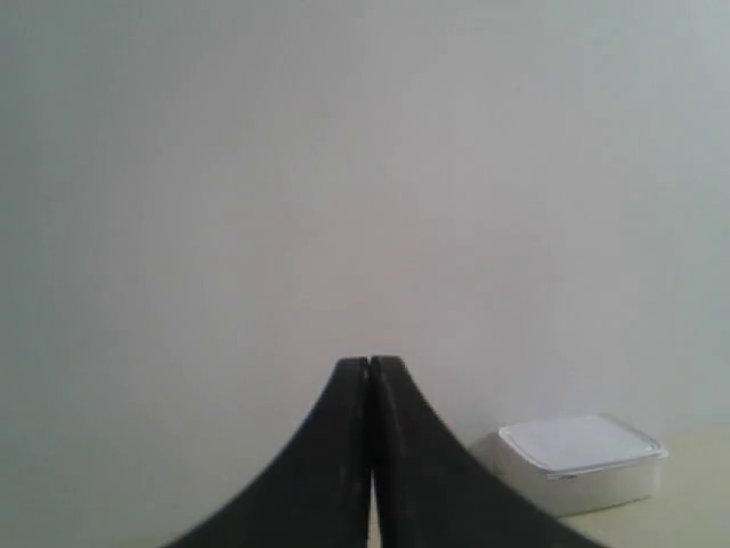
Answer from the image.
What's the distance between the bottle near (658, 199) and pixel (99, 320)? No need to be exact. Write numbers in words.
bottle not visible
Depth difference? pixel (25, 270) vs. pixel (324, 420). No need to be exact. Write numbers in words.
fifty-two centimetres
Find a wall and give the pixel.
(343, 172)
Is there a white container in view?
yes
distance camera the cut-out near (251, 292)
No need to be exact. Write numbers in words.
not visible
